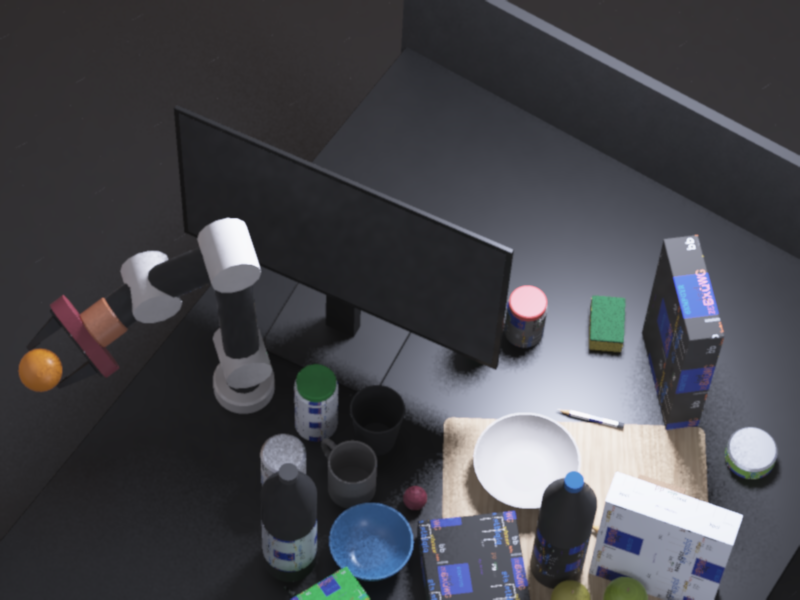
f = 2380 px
the depth at the cup @ (377, 417)? Roughly is fine. Reply in plain English.
Answer: 4.0 m or so.
Quick one: depth of the bottle @ (563, 530)? Roughly is fine. Reply in plain English.
Answer: 3.7 m.
Does the bowl @ (371, 541) have a width larger than 0.074 m? Answer yes or no.
Answer: yes
